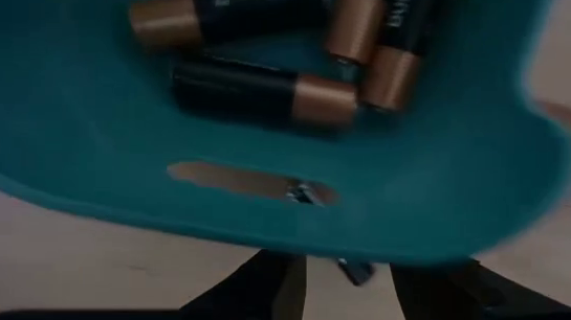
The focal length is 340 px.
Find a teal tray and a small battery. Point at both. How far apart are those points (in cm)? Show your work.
Teal tray: pixel (446, 178), depth: about 7.5 cm
Small battery: pixel (393, 68), depth: about 8.9 cm
Difference across the image: about 3.0 cm
Depth difference = 8.9 - 7.5 = 1.4 cm
Total distance = sqrt(difference across the image^2 + depth difference^2) = sqrt(3.0^2 + 1.4^2) = 3.3 cm
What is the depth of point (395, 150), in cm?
9.4
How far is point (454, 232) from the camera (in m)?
0.06
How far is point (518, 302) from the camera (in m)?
0.06
